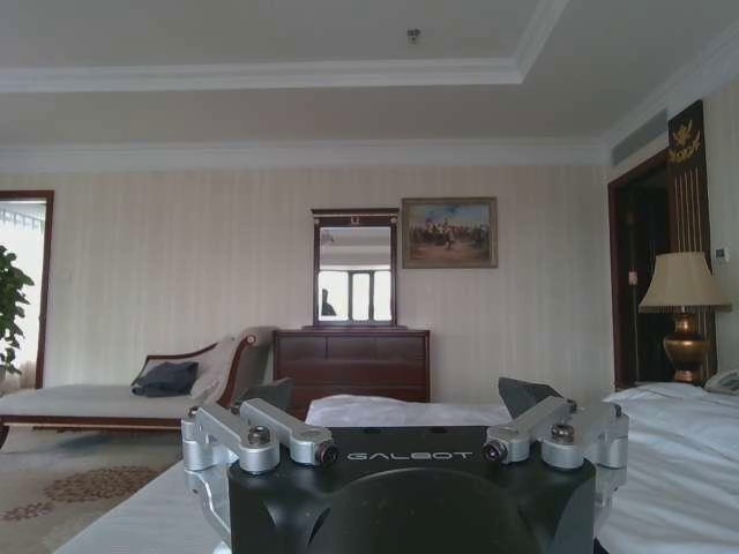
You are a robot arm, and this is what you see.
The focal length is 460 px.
What distance is pixel column 215, row 187 from the camera at in cm? Roughly is fine. Write numbers in words. Three hundred ninety-eight centimetres.
What distance is pixel column 698, row 317 from the camera at in cm? Roughly is fine. Write numbers in words. Two hundred sixty-nine centimetres.
What distance is pixel column 174, row 79 from the camera at in cm? Roughly is fine. Write numbers in words. Three hundred one centimetres.
What distance is pixel column 125, row 170 from the camera at in cm? Roughly is fine. Write numbers in words. Four hundred two centimetres.
